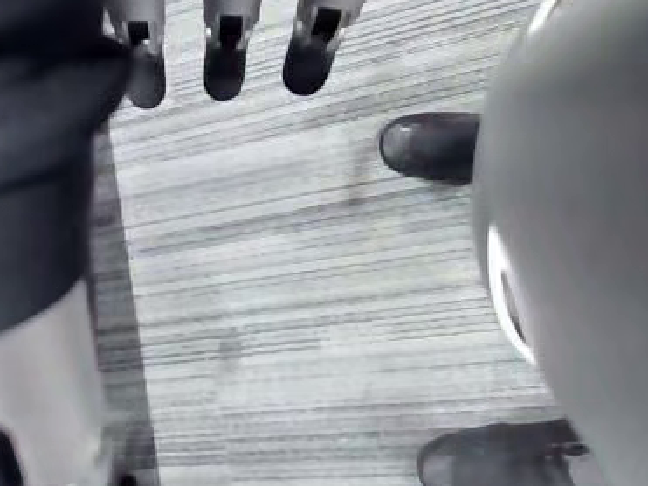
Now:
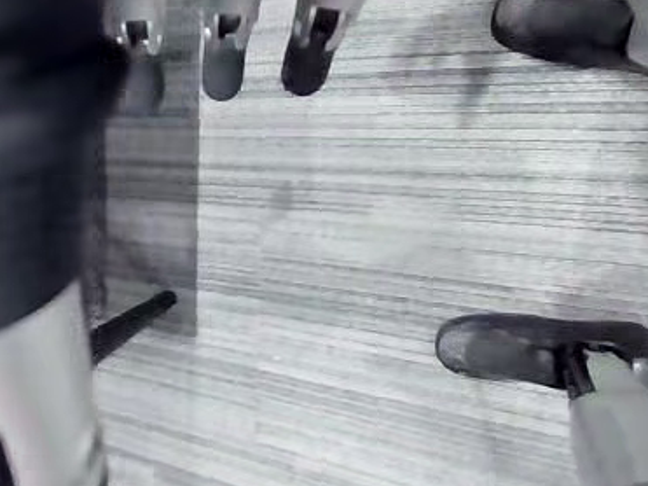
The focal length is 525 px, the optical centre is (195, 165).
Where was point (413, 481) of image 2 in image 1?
out of view
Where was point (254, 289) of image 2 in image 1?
[221, 454]
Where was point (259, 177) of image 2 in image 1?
[203, 328]
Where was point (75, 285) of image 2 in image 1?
on the gripper
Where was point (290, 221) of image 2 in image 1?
[244, 369]
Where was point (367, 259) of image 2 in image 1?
[329, 396]
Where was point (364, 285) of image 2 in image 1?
[332, 426]
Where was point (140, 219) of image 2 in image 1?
hidden
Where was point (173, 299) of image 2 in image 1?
out of view
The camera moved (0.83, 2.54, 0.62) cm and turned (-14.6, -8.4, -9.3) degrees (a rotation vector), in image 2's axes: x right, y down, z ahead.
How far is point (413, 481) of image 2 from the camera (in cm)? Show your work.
Same point in image 1: out of view, so can't triangulate
Depth ≈ 59.7 cm
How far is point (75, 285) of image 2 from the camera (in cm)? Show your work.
Same point in image 1: it moves with the camera, so can't triangulate
Depth ≈ 7.1 cm
